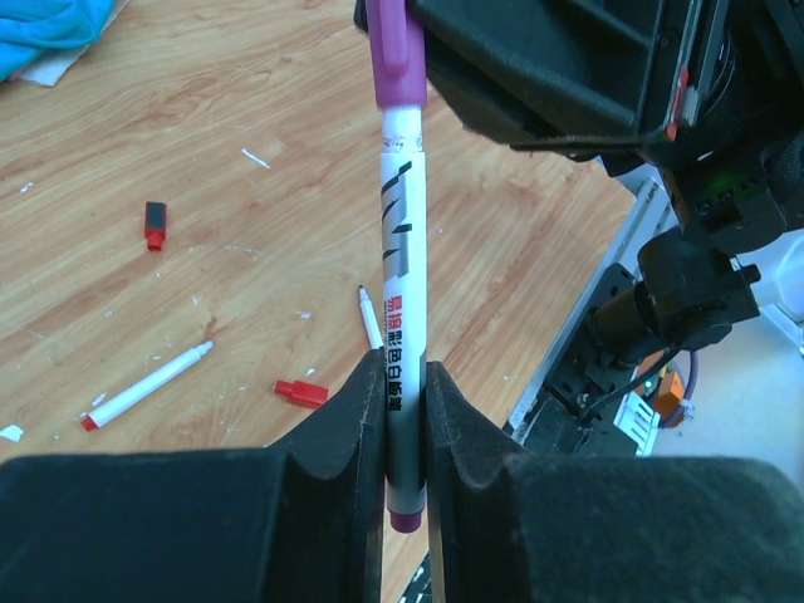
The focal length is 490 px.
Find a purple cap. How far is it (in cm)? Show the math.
Location: (395, 34)
Edge pixels: (372, 55), (423, 50)
Apparent span = √((423 - 372)² + (55 - 50)²) = 51 px
Real span ≈ 1.0 cm
Distance from the camera = focal length × real span / apparent span = 490 × 1.0 / 51 = 9.6 cm
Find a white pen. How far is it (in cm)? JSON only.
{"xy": [130, 396], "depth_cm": 27.9}
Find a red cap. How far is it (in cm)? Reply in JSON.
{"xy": [305, 395], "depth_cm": 32.0}
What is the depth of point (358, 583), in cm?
7.5
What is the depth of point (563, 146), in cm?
15.2
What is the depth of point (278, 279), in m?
0.36
